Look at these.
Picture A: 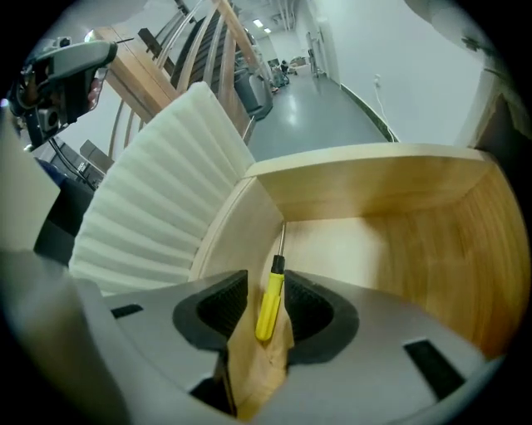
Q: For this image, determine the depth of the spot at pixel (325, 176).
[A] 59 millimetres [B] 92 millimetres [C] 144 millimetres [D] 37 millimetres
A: B
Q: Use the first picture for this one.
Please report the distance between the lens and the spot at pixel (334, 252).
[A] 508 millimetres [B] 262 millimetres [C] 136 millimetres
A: C
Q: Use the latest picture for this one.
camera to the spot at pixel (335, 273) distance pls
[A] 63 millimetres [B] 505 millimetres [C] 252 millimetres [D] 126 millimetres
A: D
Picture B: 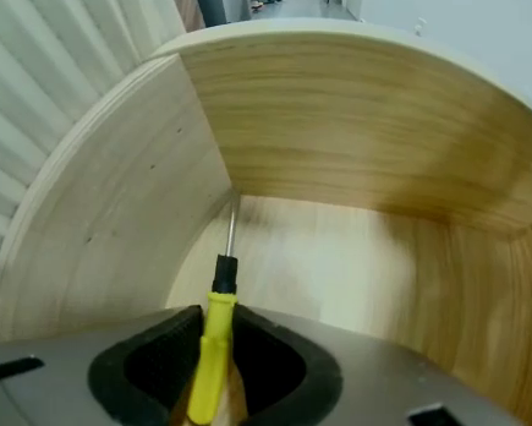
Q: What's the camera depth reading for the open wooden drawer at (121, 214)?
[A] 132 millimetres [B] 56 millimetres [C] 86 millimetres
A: B
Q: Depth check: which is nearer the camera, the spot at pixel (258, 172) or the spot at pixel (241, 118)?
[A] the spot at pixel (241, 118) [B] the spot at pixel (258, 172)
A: A
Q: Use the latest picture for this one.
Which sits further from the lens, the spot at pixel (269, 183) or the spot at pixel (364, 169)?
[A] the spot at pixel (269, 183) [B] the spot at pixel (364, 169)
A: A
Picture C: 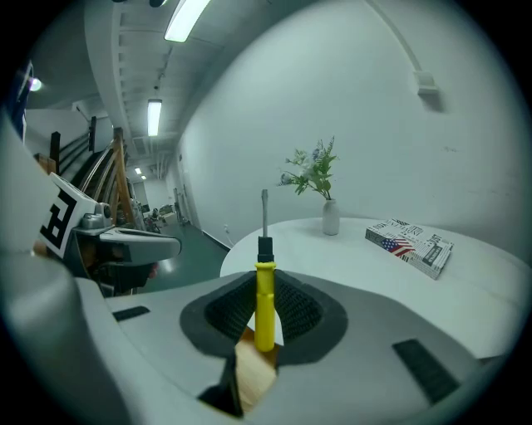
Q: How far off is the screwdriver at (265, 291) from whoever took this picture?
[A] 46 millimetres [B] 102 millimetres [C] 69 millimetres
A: B
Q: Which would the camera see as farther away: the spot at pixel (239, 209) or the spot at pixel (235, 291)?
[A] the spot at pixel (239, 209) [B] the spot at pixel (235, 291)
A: A
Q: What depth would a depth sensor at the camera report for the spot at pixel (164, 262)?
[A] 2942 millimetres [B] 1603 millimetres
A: B
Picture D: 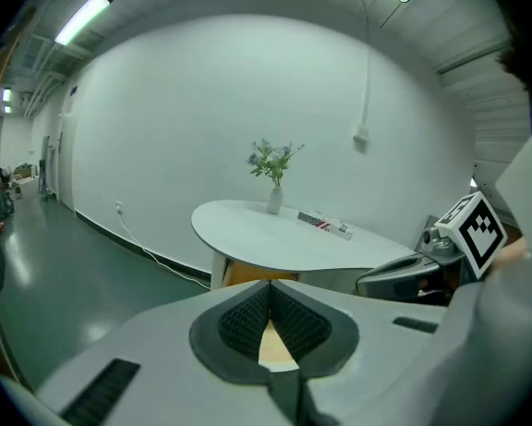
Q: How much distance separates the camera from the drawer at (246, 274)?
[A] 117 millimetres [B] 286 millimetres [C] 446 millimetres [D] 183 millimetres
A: C
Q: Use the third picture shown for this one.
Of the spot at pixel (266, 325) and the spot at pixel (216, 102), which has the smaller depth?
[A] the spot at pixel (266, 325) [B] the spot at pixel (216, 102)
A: A
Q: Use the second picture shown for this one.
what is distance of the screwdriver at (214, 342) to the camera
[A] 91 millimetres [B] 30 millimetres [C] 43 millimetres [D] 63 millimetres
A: A
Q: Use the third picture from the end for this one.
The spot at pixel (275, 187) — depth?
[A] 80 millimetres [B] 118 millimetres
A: B
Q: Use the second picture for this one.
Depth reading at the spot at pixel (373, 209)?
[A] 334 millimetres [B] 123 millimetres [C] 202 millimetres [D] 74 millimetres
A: B
